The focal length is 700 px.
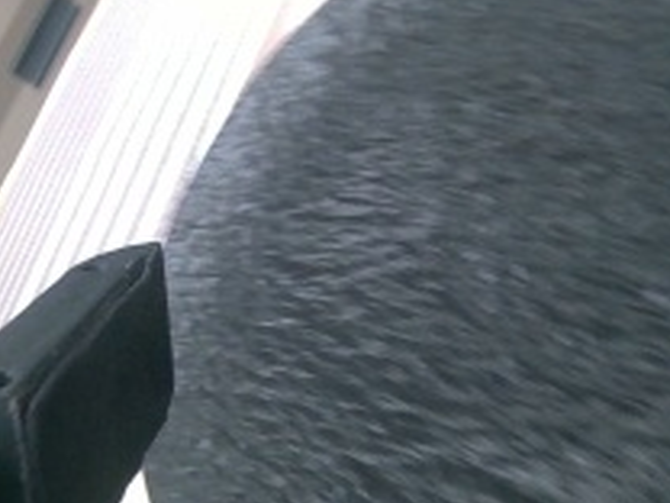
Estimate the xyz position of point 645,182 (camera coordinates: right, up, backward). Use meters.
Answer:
(0.069, 0.015, -0.151)

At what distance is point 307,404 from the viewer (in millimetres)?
188

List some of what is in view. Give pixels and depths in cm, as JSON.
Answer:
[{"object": "plate", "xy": [555, 204], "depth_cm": 16.4}]

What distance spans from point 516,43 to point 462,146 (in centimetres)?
3.4

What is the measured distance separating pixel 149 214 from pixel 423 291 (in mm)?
172

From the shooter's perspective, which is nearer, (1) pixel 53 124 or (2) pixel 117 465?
(2) pixel 117 465

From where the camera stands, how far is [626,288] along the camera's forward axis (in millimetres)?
144

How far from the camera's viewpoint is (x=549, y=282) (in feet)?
0.515

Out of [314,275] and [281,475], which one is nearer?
[281,475]

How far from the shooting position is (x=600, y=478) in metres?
0.132

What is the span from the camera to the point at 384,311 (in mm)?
186

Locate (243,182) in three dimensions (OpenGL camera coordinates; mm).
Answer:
(-31, 24, -242)

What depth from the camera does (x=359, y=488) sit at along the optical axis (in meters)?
0.168

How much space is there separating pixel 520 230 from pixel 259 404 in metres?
0.086

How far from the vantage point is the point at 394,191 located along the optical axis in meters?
0.202

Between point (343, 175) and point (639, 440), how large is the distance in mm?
119

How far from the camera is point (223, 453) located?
19.6 centimetres

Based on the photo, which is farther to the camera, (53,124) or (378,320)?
(53,124)
